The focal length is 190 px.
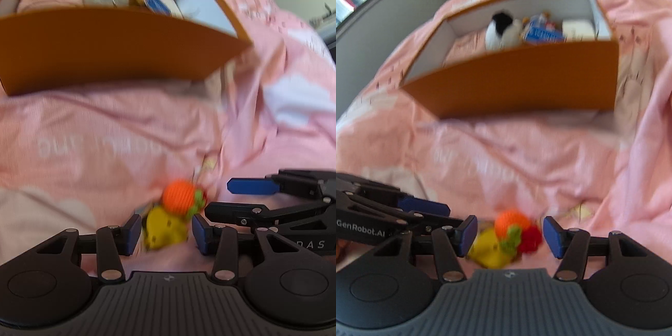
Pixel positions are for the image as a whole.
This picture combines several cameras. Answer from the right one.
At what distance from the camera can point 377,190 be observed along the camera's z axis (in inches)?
6.65

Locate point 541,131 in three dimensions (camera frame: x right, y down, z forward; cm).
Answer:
(4.6, -4.5, 23.4)

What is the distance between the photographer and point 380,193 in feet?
0.558

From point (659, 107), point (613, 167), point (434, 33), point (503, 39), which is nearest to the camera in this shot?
point (659, 107)

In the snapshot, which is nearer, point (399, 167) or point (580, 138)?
point (580, 138)

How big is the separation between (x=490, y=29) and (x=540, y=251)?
331 mm

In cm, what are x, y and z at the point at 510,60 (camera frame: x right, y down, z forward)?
(0.6, -11.2, 18.1)

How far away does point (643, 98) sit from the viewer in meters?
0.186

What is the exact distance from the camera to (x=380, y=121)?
0.316m

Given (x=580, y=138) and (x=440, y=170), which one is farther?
(x=440, y=170)

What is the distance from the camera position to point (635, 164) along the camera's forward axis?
0.508 feet

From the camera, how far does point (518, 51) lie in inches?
6.59

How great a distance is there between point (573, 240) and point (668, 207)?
0.134m

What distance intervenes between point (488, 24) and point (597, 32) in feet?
0.706

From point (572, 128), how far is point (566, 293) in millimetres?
216

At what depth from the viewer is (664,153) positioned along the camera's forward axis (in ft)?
0.472

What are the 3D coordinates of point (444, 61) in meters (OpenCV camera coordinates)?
(-0.121, -0.213, 0.333)

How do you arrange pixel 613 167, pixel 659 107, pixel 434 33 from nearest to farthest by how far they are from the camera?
pixel 659 107 < pixel 613 167 < pixel 434 33

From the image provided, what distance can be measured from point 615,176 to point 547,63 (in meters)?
0.143

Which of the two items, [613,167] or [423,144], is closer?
[613,167]

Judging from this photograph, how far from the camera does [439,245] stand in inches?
3.03

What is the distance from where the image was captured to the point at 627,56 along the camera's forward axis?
0.703 ft

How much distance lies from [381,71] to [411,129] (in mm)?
357
